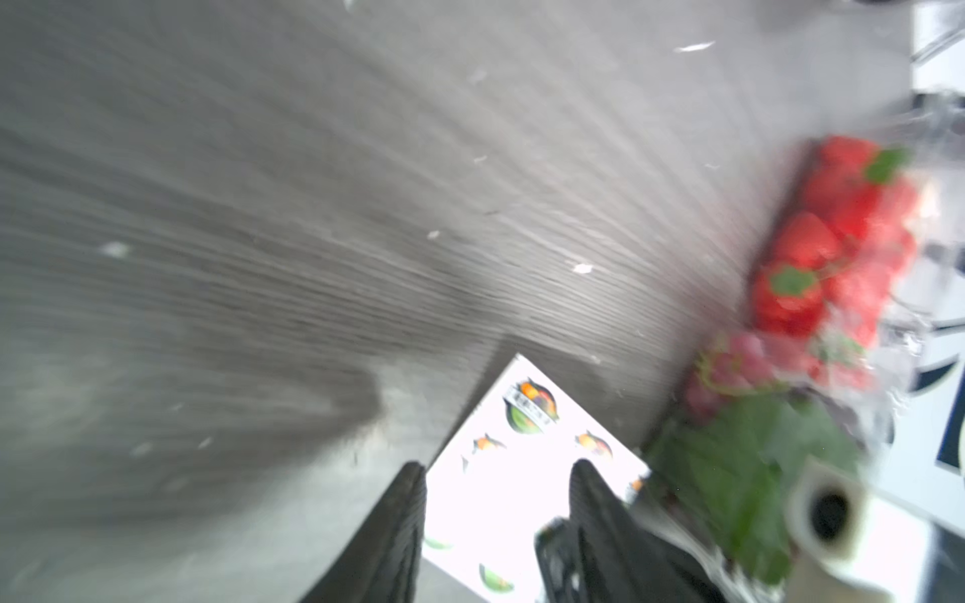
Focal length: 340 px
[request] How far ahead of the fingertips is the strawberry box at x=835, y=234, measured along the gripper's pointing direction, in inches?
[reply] Approx. 6.3 in.
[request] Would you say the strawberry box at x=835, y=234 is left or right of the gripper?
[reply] Right.
